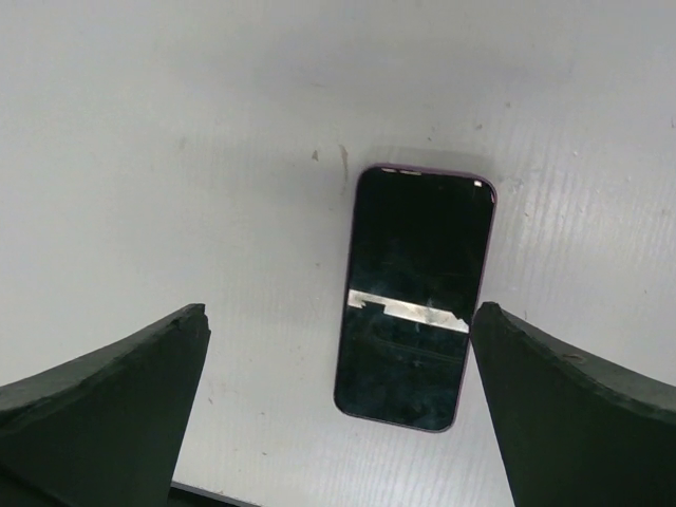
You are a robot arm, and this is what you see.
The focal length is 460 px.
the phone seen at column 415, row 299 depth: 24.6 centimeters
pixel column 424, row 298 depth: 24.5 centimeters
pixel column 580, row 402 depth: 9.1 centimeters
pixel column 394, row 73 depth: 23.1 centimeters
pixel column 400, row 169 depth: 23.5 centimeters
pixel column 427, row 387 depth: 25.5 centimeters
